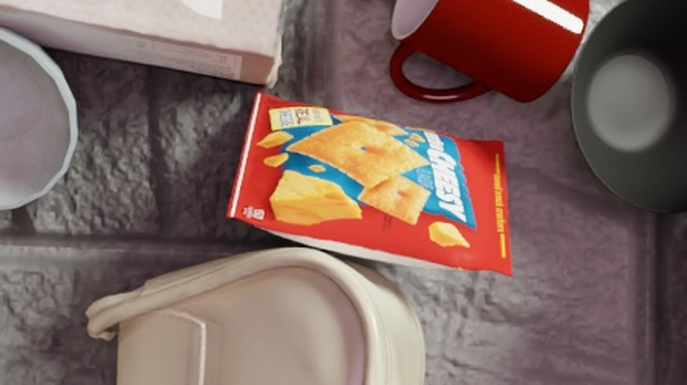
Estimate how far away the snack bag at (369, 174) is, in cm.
74.7
